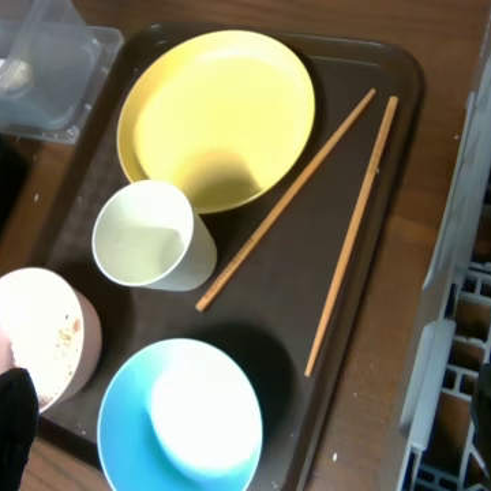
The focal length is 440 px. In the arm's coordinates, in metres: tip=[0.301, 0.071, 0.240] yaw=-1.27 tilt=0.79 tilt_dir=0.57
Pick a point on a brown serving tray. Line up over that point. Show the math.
Brown serving tray: at (259, 319)
Going straight down, the gripper lands at: (335, 398)
Offset right in the picture ≈ -0.055 m
Offset up in the picture ≈ 0.058 m
Picture right, in the arm's axes = (cos(yaw), sin(yaw)) = (cos(-1.27), sin(-1.27)) = (0.296, -0.955)
Picture up, in the arm's axes = (-sin(yaw), cos(yaw)) = (0.955, 0.296)
Move = offset right × picture right + offset up × picture up = -0.055 × (0.296, -0.955) + 0.058 × (0.955, 0.296) = (0.039, 0.070) m
New position = tip + move = (0.301, 0.071) + (0.039, 0.070) = (0.340, 0.141) m
Distance to move = √(0.039² + 0.070²) = 0.080 m
Lined up before moving (within 0.02 m)? 0.080 ≥ 0.02, so no
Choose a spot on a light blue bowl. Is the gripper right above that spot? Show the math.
Light blue bowl: at (138, 465)
Going straight down, the gripper lands at: (335, 398)
Offset right in the picture ≈ -0.141 m
Offset up in the picture ≈ -0.047 m
Picture right, in the arm's axes = (cos(yaw), sin(yaw)) = (cos(-1.27), sin(-1.27)) = (0.296, -0.955)
Picture up, in the arm's axes = (-sin(yaw), cos(yaw)) = (0.955, 0.296)
Move = offset right × picture right + offset up × picture up = -0.141 × (0.296, -0.955) + (-0.047) × (0.955, 0.296) = (-0.087, 0.121) m
New position = tip + move = (0.301, 0.071) + (-0.087, 0.121) = (0.214, 0.192) m
Distance to move = √((-0.087)² + 0.121²) = 0.149 m
Lined up (within 0.02 m)? 0.149 ≥ 0.02, so no
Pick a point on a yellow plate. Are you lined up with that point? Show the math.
Yellow plate: at (217, 109)
Going straight down, the gripper lands at: (335, 398)
Offset right in the picture ≈ -0.093 m
Offset up in the picture ≈ 0.254 m
Picture right, in the arm's axes = (cos(yaw), sin(yaw)) = (cos(-1.27), sin(-1.27)) = (0.296, -0.955)
Picture up, in the arm's axes = (-sin(yaw), cos(yaw)) = (0.955, 0.296)
Move = offset right × picture right + offset up × picture up = -0.093 × (0.296, -0.955) + 0.254 × (0.955, 0.296) = (0.215, 0.164) m
New position = tip + move = (0.301, 0.071) + (0.215, 0.164) = (0.516, 0.235) m
Distance to move = √(0.215² + 0.164²) = 0.270 m
Lined up (within 0.02 m)? 0.270 ≥ 0.02, so no
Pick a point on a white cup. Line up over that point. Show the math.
White cup: at (154, 247)
Going straight down, the gripper lands at: (335, 398)
Offset right in the picture ≈ -0.129 m
Offset up in the picture ≈ 0.110 m
Picture right, in the arm's axes = (cos(yaw), sin(yaw)) = (cos(-1.27), sin(-1.27)) = (0.296, -0.955)
Picture up, in the arm's axes = (-sin(yaw), cos(yaw)) = (0.955, 0.296)
Move = offset right × picture right + offset up × picture up = -0.129 × (0.296, -0.955) + 0.110 × (0.955, 0.296) = (0.067, 0.156) m
New position = tip + move = (0.301, 0.071) + (0.067, 0.156) = (0.368, 0.227) m
Distance to move = √(0.067² + 0.156²) = 0.170 m
Lined up before moving (within 0.02 m)? 0.170 ≥ 0.02, so no
